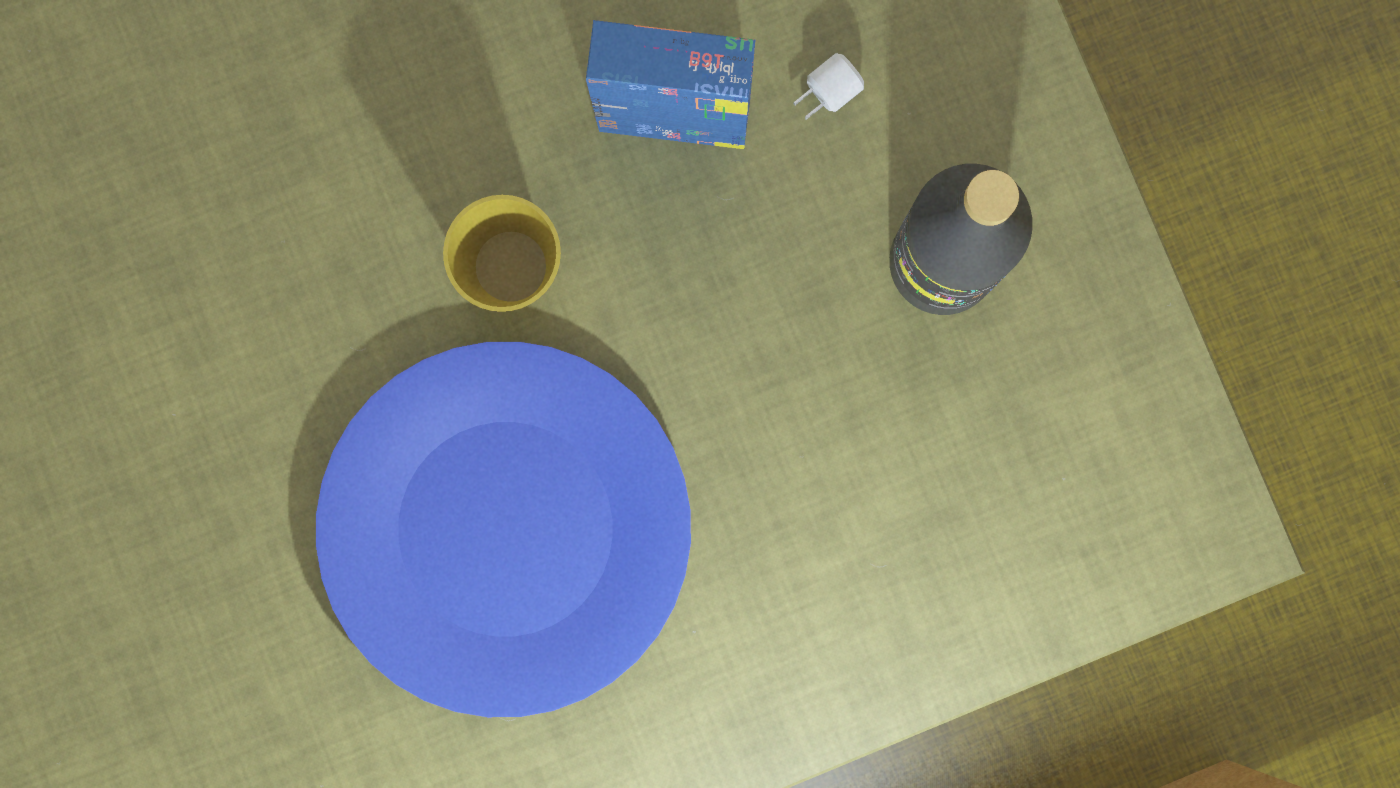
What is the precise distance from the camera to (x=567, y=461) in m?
1.71

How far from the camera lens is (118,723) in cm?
170.1

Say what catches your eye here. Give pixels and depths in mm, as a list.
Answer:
- bottle (960,238): 1491 mm
- charger (833,83): 1703 mm

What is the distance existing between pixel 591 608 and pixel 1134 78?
39.06 inches

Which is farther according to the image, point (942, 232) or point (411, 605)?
point (411, 605)

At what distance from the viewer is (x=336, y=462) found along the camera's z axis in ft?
5.55

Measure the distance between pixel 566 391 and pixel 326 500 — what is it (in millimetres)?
181

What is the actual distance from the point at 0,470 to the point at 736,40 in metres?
0.60

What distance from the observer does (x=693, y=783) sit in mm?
1696

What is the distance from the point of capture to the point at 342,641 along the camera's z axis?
5.591ft

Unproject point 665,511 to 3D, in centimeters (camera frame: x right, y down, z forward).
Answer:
(-2.4, 8.1, 169.4)

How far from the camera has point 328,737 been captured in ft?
5.58

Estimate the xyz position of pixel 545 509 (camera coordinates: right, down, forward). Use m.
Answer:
(-0.107, 0.080, 1.706)

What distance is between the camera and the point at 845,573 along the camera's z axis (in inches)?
67.16

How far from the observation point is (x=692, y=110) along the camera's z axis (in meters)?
1.60

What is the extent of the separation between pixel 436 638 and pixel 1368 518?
1.08 metres

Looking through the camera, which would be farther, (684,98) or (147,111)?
(147,111)

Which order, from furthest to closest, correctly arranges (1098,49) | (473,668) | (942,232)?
(1098,49), (473,668), (942,232)
